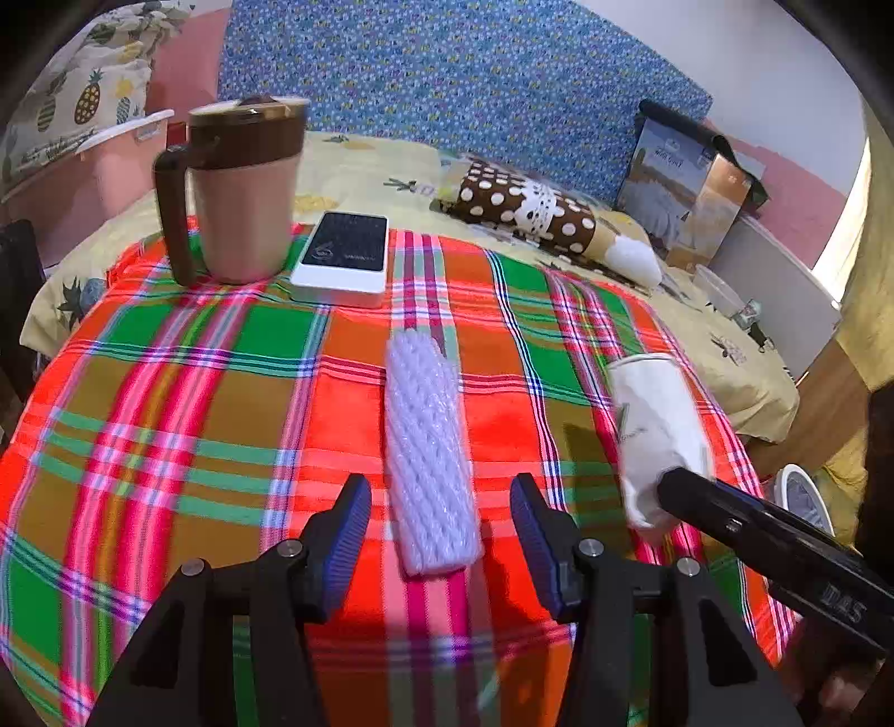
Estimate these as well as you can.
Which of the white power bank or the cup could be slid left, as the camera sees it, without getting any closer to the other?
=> the white power bank
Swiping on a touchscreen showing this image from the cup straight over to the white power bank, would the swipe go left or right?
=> left
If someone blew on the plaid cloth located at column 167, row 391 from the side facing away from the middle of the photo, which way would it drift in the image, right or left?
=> right
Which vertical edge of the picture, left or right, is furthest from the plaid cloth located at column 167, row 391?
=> right
